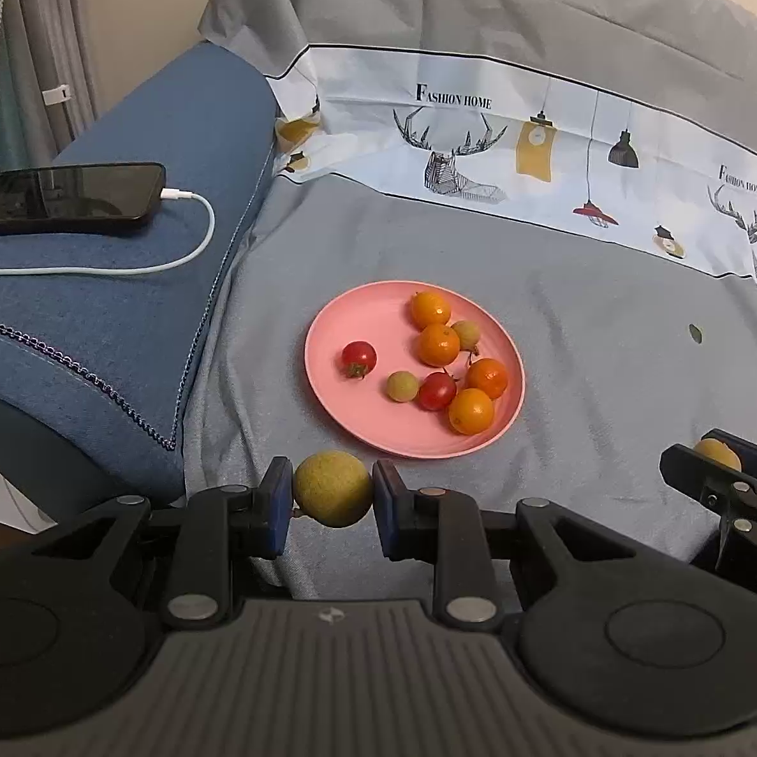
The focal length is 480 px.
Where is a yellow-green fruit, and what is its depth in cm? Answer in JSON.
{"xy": [331, 481], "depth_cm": 12.9}
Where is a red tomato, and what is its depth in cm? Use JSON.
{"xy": [437, 389], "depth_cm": 38.3}
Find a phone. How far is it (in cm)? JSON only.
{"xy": [73, 197], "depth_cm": 29.3}
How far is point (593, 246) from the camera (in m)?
0.575
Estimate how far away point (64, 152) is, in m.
0.362
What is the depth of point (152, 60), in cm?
82.0
